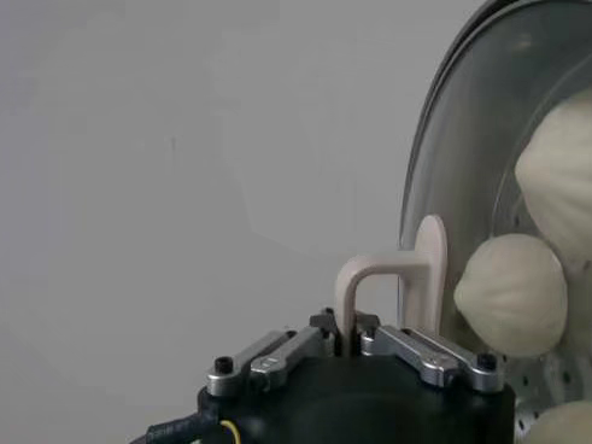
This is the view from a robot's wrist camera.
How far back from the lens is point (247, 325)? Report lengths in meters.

0.506

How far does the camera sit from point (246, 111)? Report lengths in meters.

0.476

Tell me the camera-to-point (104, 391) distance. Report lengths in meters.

0.525

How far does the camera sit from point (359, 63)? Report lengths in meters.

0.462

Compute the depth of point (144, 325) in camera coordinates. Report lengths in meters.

0.514

